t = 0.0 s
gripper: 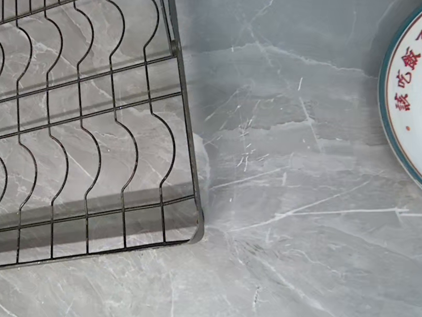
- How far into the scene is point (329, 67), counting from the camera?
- roughly 34.9 cm
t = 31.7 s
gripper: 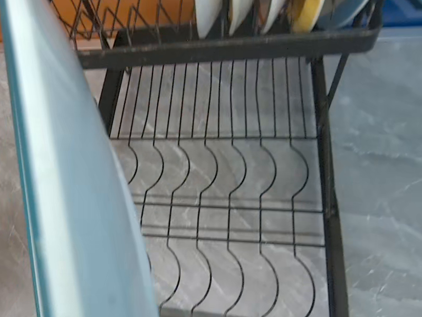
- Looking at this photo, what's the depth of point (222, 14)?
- roughly 24.3 cm
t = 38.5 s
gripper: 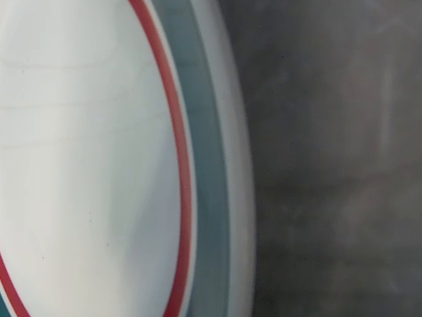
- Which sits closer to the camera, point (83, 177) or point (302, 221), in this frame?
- point (302, 221)
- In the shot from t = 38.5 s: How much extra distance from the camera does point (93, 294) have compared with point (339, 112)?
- roughly 4.6 cm
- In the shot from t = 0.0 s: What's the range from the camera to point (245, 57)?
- roughly 35.8 cm
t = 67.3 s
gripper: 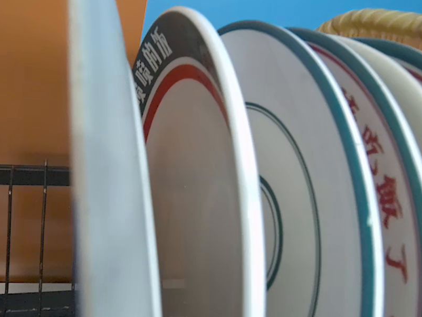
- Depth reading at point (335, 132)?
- roughly 11.4 cm
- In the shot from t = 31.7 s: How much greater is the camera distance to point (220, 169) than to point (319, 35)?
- roughly 23.8 cm
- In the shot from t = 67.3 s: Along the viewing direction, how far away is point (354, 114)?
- roughly 13.1 cm
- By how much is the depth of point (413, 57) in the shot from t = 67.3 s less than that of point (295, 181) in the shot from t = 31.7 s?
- 31.3 cm
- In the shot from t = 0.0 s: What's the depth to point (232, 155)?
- roughly 33.9 cm
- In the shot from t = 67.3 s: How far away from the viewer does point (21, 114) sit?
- roughly 30.8 cm
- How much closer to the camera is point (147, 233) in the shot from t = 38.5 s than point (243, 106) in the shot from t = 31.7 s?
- 42.3 cm
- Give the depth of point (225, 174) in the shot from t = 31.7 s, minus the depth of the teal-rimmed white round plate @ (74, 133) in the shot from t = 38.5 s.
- 36.6 cm
